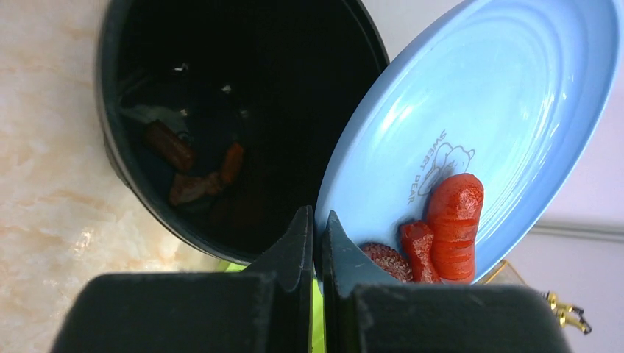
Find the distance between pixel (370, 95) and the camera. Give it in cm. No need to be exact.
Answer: 11
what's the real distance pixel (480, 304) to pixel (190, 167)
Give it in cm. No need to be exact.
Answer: 44
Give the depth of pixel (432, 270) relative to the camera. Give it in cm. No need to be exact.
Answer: 19
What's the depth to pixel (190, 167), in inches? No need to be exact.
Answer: 17
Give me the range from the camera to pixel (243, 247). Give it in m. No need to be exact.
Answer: 0.21
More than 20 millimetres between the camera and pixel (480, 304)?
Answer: yes
